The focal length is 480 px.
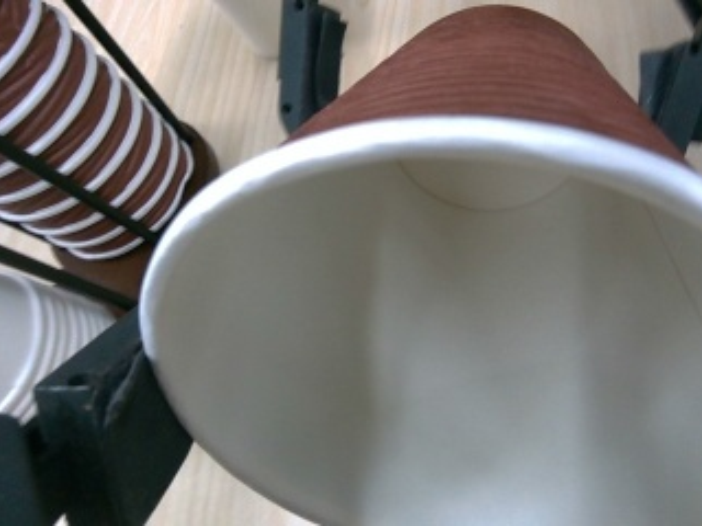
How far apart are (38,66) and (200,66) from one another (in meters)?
0.151

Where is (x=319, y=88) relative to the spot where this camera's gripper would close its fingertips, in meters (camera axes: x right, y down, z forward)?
(-0.028, -0.053, 0.013)

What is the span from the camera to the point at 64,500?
68 millimetres

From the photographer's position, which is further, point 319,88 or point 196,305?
point 319,88

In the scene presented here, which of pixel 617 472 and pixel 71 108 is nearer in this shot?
pixel 617 472

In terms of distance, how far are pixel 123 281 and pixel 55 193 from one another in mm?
59

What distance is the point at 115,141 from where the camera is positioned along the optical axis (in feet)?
0.733

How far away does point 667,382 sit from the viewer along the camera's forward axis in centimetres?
8.3

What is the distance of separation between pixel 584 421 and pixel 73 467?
0.090 metres

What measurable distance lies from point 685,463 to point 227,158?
0.266 meters

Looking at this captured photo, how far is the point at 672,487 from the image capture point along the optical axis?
75mm

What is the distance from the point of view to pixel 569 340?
0.115m

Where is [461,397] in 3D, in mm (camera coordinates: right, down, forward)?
(28, 34, 118)

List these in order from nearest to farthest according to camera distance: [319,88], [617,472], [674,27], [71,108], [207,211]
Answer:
[207,211], [617,472], [319,88], [71,108], [674,27]

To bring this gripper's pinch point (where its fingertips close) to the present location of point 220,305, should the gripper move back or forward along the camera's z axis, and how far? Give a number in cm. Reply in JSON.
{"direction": "back", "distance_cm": 3.1}

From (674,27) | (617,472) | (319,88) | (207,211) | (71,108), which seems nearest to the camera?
(207,211)

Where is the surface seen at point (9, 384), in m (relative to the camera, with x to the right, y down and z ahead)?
(-0.128, 0.046, 0.190)

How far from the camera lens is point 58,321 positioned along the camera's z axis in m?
0.210

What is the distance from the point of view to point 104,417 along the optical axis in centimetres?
6.5

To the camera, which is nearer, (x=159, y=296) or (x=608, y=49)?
(x=159, y=296)

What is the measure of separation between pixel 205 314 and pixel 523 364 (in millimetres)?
82

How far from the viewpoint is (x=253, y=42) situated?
30.0 centimetres

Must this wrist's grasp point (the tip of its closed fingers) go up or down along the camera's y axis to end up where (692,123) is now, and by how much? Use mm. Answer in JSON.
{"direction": "up", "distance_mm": 35}

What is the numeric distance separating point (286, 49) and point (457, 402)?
0.097 meters

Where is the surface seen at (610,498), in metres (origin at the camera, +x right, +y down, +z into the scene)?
(0.047, 0.043, 0.082)

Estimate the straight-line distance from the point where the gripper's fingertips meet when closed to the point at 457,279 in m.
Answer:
0.046

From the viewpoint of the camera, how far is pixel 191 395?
0.078 metres
